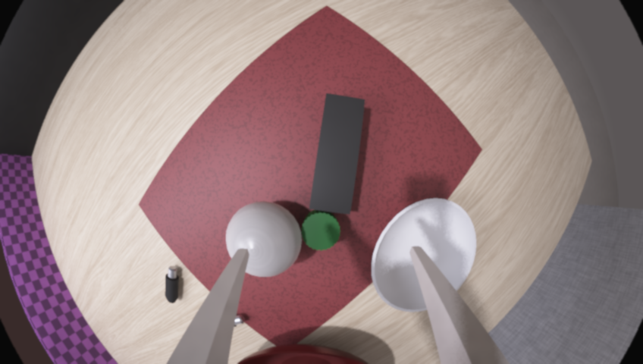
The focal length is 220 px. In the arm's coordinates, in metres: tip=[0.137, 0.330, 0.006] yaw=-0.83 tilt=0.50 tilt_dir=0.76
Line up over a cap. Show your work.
Cap: pixel (320, 230)
Spot straight below the gripper: (325, 219)
Error right in the picture ≈ -0.005 m
Error up in the picture ≈ -0.009 m
Picture right, in the arm's axes = (cos(yaw), sin(yaw)) = (cos(-0.83), sin(-0.83)) = (0.675, -0.738)
Picture up, in the arm's axes = (-sin(yaw), cos(yaw)) = (0.738, 0.675)
Move = error right × picture right + error up × picture up = -0.005 × (0.675, -0.738) + (-0.009) × (0.738, 0.675) = (-0.010, -0.002) m
Target = tip + move = (0.137, 0.330) + (-0.010, -0.002) = (0.127, 0.328) m
Length of the move = √((-0.010)² + (-0.002)²) = 0.010 m
Lined up to begin with (within 0.02 m)? 0.010 < 0.02, so yes
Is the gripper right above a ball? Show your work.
Ball: pixel (265, 237)
Spot straight below the gripper: (325, 219)
Error right in the picture ≈ -0.045 m
Error up in the picture ≈ -0.009 m
Picture right, in the arm's axes = (cos(yaw), sin(yaw)) = (cos(-0.83), sin(-0.83)) = (0.675, -0.738)
Picture up, in the arm's axes = (-sin(yaw), cos(yaw)) = (0.738, 0.675)
Move = error right × picture right + error up × picture up = -0.045 × (0.675, -0.738) + (-0.009) × (0.738, 0.675) = (-0.037, 0.027) m
Target = tip + move = (0.137, 0.330) + (-0.037, 0.027) = (0.100, 0.357) m
Length of the move = √((-0.037)² + 0.027²) = 0.046 m
Lined up (within 0.02 m)? 0.046 ≥ 0.02, so no
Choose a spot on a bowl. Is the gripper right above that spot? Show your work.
Bowl: pixel (437, 239)
Spot straight below the gripper: (325, 219)
Error right in the picture ≈ 0.125 m
Error up in the picture ≈ -0.033 m
Picture right, in the arm's axes = (cos(yaw), sin(yaw)) = (cos(-0.83), sin(-0.83)) = (0.675, -0.738)
Picture up, in the arm's axes = (-sin(yaw), cos(yaw)) = (0.738, 0.675)
Move = error right × picture right + error up × picture up = 0.125 × (0.675, -0.738) + (-0.033) × (0.738, 0.675) = (0.060, -0.115) m
Target = tip + move = (0.137, 0.330) + (0.060, -0.115) = (0.197, 0.215) m
Length of the move = √(0.060² + (-0.115)²) = 0.130 m
Lined up (within 0.02 m)? 0.130 ≥ 0.02, so no
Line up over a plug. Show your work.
Plug: pixel (171, 284)
Spot straight below the gripper: (325, 219)
Error right in the picture ≈ -0.184 m
Error up in the picture ≈ -0.091 m
Picture right, in the arm's axes = (cos(yaw), sin(yaw)) = (cos(-0.83), sin(-0.83)) = (0.675, -0.738)
Picture up, in the arm's axes = (-sin(yaw), cos(yaw)) = (0.738, 0.675)
Move = error right × picture right + error up × picture up = -0.184 × (0.675, -0.738) + (-0.091) × (0.738, 0.675) = (-0.191, 0.074) m
Target = tip + move = (0.137, 0.330) + (-0.191, 0.074) = (-0.054, 0.404) m
Length of the move = √((-0.191)² + 0.074²) = 0.205 m
Lined up to begin with (within 0.02 m)? 0.205 ≥ 0.02, so no
